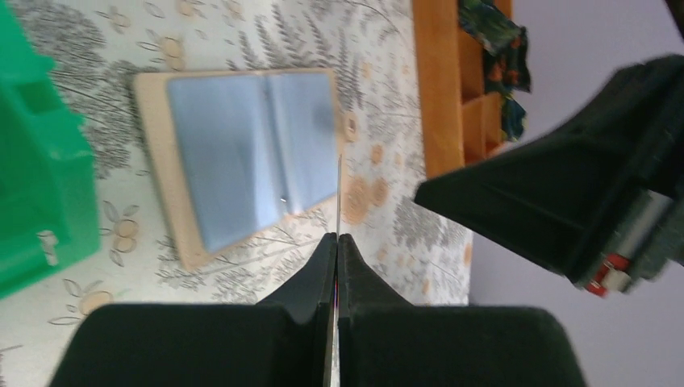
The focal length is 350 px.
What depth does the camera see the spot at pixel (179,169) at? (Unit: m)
0.181 metres
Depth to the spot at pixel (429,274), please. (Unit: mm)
480 millimetres
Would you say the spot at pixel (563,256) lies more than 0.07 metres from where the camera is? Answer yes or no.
yes
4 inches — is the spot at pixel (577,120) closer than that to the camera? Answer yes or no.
no
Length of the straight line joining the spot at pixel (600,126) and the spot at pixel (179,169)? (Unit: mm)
200 millimetres
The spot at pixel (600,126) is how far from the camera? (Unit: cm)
14.7 centimetres
